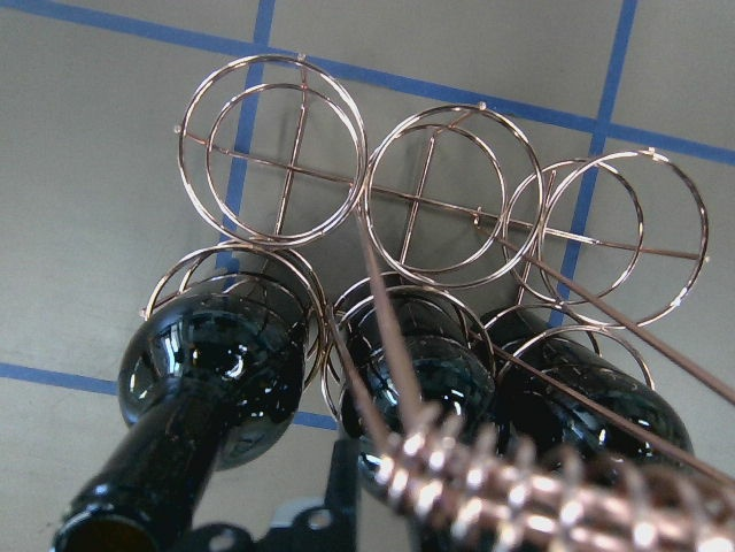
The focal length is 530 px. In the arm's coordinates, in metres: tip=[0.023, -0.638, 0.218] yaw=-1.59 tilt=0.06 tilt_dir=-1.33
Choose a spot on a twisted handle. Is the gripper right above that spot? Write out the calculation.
Twisted handle: at (517, 489)
Going straight down, the gripper lands at: (409, 467)
Offset right in the image ≈ 0.024 m
Offset up in the image ≈ 0.006 m (measured parallel to the ground, though from here the point appears below the landing spot)
Image right, in the arm's axes = (cos(yaw), sin(yaw)) = (cos(-1.59), sin(-1.59)) = (-0.019, -1.000)
Image up, in the arm's axes = (-sin(yaw), cos(yaw)) = (1.000, -0.019)
Move = offset right × image right + offset up × image up = 0.024 × (-0.019, -1.000) + 0.006 × (1.000, -0.019) = (0.006, -0.024) m
Target = tip + move = (0.023, -0.638) + (0.006, -0.024) = (0.029, -0.662) m
Length of the move = √(0.006² + (-0.024)²) = 0.025 m
Lined up (within 0.02 m)? 0.025 ≥ 0.02, so no
